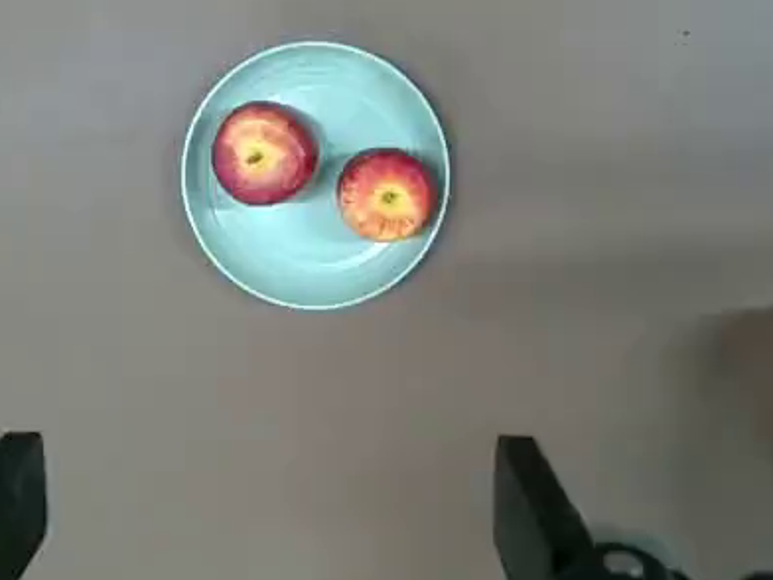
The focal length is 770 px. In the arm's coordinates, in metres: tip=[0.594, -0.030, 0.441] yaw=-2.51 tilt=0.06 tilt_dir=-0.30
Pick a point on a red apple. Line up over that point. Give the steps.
Red apple: at (265, 152)
Where the gripper would land: (335, 220)
Gap right in the image ≈ -0.046 m
Gap up in the image ≈ 0.054 m
Image right, in the arm's axes = (cos(yaw), sin(yaw)) = (cos(-2.51), sin(-2.51)) = (-0.807, -0.590)
Image up, in the arm's axes = (-sin(yaw), cos(yaw)) = (0.590, -0.807)
Move = gap right · image right + gap up · image up = -0.046 · (-0.807, -0.590) + 0.054 · (0.590, -0.807) = (0.069, -0.016) m
Target = tip + move = (0.594, -0.030) + (0.069, -0.016) = (0.663, -0.046) m
Length of the move = √(0.069² + (-0.016)²) = 0.071 m
Lined up to begin with (within 0.02 m)? 0.071 ≥ 0.02, so no
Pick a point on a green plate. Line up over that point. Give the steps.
Green plate: at (292, 251)
Where the gripper would land: (335, 220)
Gap right in the image ≈ -0.033 m
Gap up in the image ≈ -0.023 m
Image right, in the arm's axes = (cos(yaw), sin(yaw)) = (cos(-2.51), sin(-2.51)) = (-0.807, -0.590)
Image up, in the arm's axes = (-sin(yaw), cos(yaw)) = (0.590, -0.807)
Move = gap right · image right + gap up · image up = -0.033 · (-0.807, -0.590) + (-0.023) · (0.590, -0.807) = (0.013, 0.038) m
Target = tip + move = (0.594, -0.030) + (0.013, 0.038) = (0.607, 0.008) m
Length of the move = √(0.013² + 0.038²) = 0.040 m
Lined up to begin with (within 0.02 m)? 0.040 ≥ 0.02, so no
